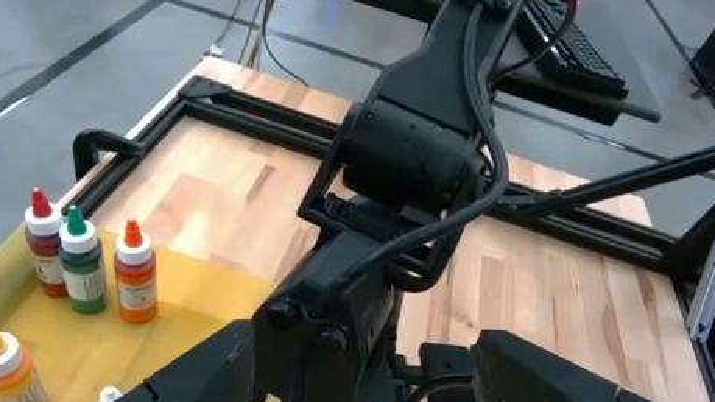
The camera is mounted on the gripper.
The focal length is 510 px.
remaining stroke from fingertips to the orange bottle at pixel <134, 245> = 29.8 cm
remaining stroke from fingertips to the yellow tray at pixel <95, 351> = 29.8 cm
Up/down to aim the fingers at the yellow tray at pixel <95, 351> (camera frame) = down
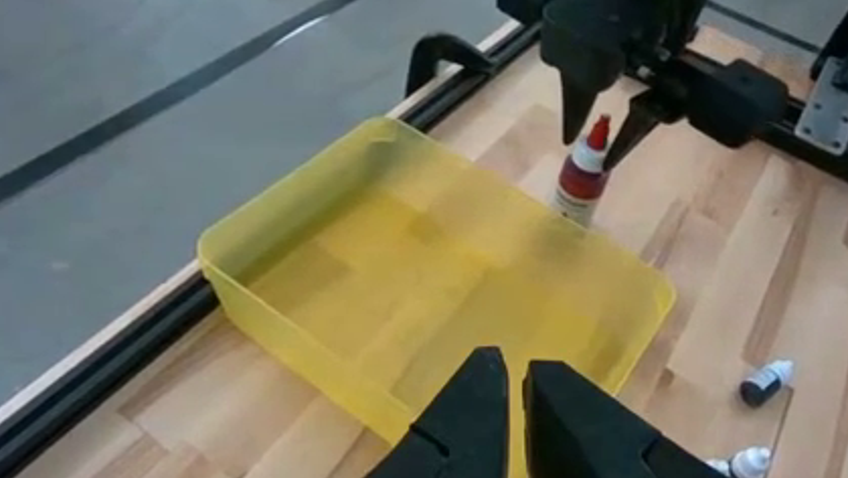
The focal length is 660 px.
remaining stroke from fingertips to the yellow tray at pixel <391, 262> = 36.4 cm
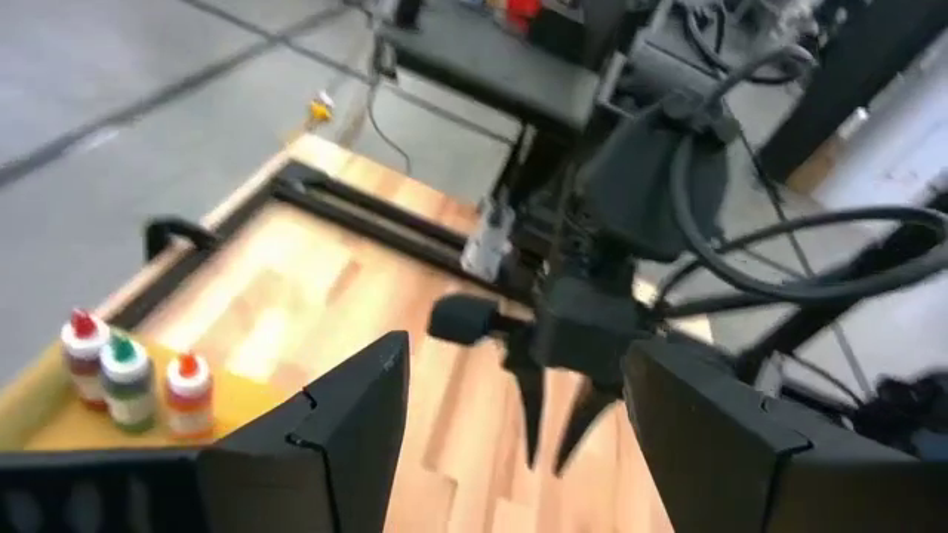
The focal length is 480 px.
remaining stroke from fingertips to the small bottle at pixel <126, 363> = 21.8 cm
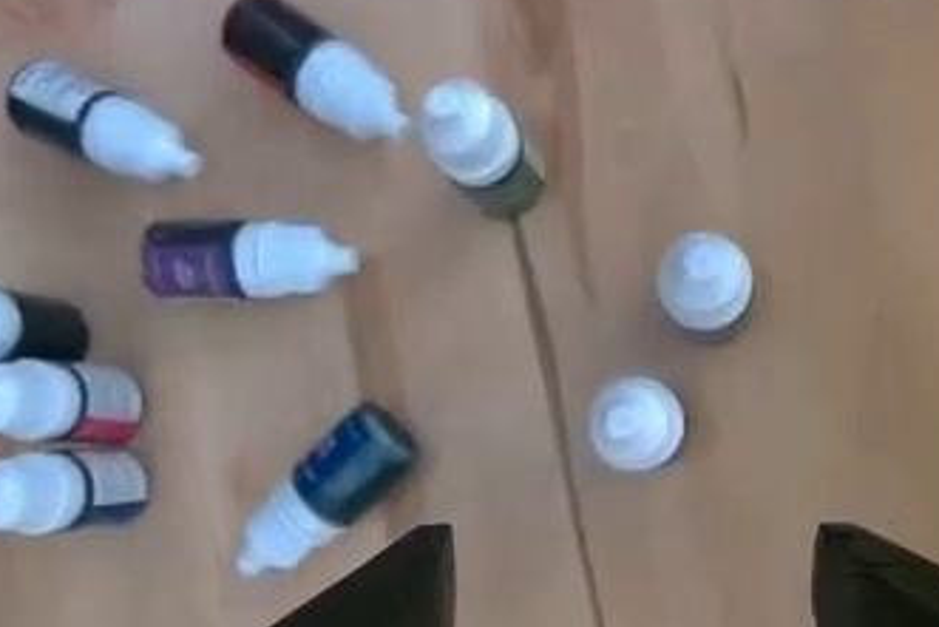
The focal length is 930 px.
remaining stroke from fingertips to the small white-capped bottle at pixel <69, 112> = 13.0 cm
